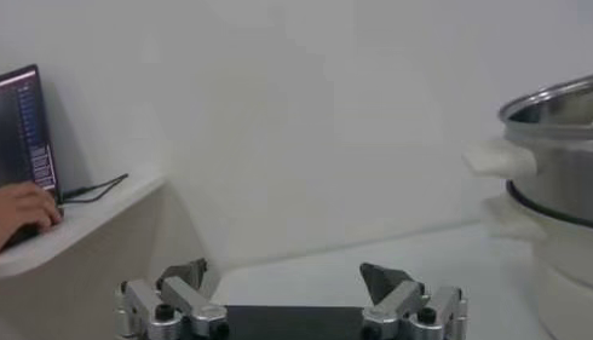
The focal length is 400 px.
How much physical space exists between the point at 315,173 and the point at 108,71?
396mm

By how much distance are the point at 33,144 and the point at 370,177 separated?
0.579 m

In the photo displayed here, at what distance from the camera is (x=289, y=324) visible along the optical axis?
156 millimetres

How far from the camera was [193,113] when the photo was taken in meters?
0.666

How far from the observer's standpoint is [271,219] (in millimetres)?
698

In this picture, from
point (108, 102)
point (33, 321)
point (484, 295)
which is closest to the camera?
point (484, 295)

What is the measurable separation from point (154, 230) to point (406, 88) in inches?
19.77

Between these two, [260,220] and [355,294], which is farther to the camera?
[260,220]

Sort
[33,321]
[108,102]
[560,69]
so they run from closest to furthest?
[560,69] → [108,102] → [33,321]

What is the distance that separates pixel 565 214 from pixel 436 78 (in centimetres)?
35.1

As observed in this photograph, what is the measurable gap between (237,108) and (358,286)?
0.336 meters

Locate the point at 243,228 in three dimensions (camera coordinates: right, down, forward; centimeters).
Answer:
(-9.5, 10.4, 70.7)

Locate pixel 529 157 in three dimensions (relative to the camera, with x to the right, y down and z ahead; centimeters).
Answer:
(18.3, -0.9, 32.5)

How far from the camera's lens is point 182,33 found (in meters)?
0.637

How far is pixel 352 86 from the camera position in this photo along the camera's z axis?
24.81 inches

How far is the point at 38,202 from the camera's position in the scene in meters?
0.471

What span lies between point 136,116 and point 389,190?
450 millimetres

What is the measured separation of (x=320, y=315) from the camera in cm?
16.5

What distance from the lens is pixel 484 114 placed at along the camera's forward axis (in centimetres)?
62.1

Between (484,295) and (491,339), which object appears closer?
(491,339)

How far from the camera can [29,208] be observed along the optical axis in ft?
1.510

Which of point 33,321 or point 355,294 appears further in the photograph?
point 33,321

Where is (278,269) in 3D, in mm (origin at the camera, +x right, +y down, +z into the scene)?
(-31, 168, 673)
